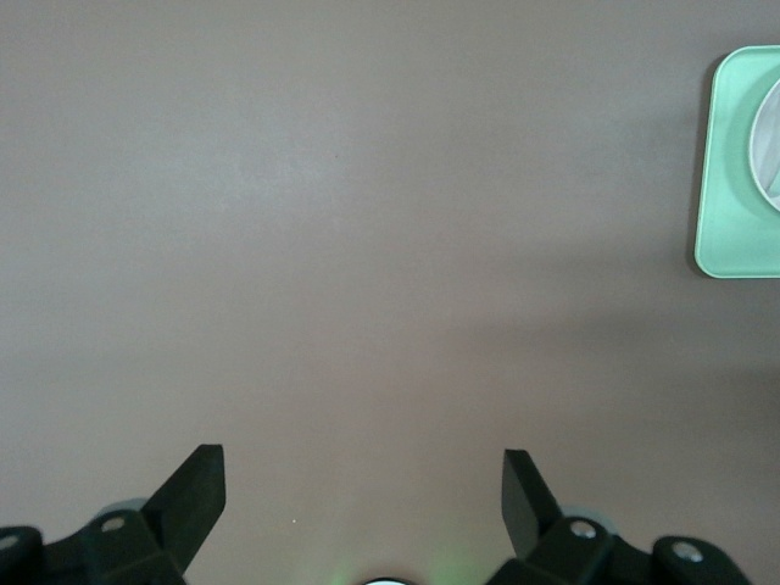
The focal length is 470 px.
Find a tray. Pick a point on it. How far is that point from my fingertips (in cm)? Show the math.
Where the fingertips would meet: at (364, 476), depth ≈ 16.4 cm
Tray: at (737, 232), depth ≈ 57.6 cm
Ahead = object depth − fingertip depth = 57.6 − 16.4 = 41.2 cm
Right of the fingertips ≈ 43.4 cm
Down from the fingertips ≈ -14.3 cm
Straight-line distance = √(ahead² + right² + down²) = √(41.2² + 43.4² + (-14.3)²) = 61.5 cm
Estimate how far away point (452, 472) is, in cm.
65.4
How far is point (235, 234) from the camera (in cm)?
60.7
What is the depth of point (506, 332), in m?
0.615
